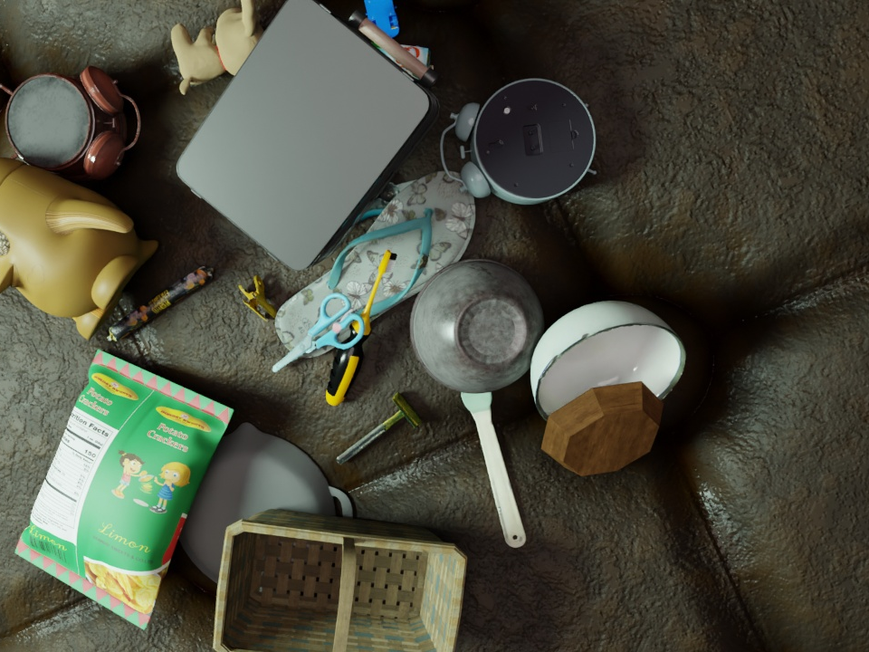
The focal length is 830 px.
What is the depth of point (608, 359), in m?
0.80
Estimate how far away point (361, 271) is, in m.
0.86
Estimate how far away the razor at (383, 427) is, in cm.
92.9
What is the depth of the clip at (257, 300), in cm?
92.5
